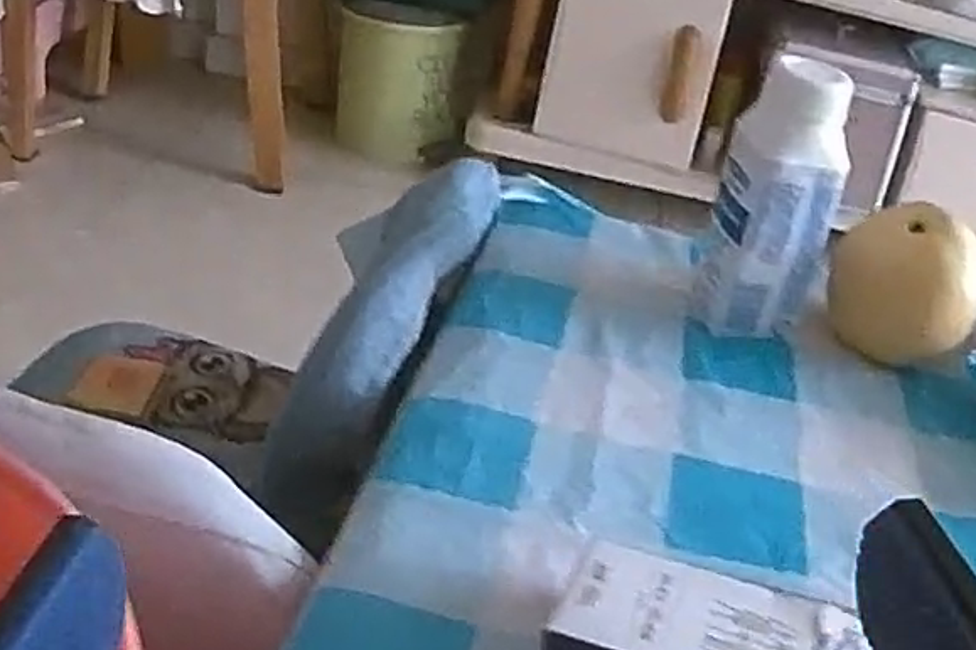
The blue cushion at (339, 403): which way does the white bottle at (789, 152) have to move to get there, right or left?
left
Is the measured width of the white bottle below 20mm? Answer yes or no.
no
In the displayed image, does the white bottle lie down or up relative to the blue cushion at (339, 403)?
up
